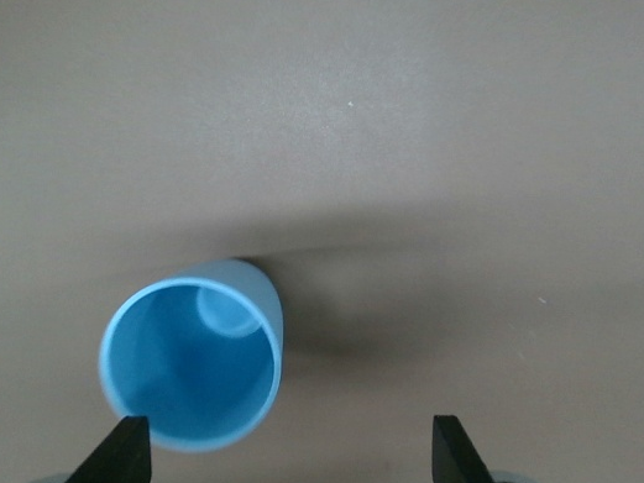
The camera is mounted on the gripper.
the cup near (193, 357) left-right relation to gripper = left
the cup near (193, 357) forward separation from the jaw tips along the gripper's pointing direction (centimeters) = 13.1
